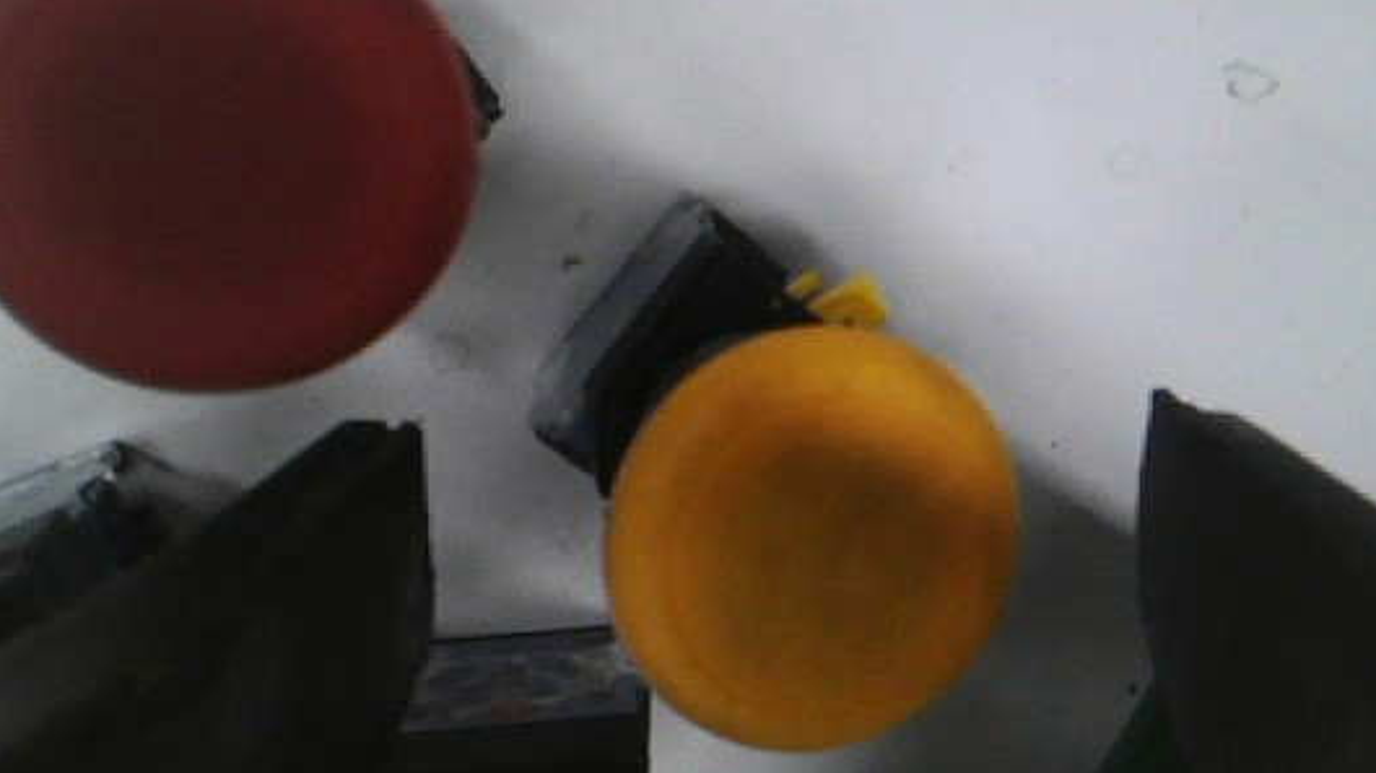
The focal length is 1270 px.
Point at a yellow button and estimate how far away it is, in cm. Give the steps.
Location: (813, 525)
Edge pixels: (812, 328), (812, 748)
Size in the image = 748 − 328 = 420 px
Actual size ≈ 3.8 cm
Distance from the camera = focal length × actual size / size in the image = 1270 × 3.8 / 420 = 11.5 cm
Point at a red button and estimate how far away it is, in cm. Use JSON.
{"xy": [214, 110], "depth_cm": 9.5}
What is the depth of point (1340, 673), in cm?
8.3
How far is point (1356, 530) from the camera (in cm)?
8.7
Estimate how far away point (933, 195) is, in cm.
19.0
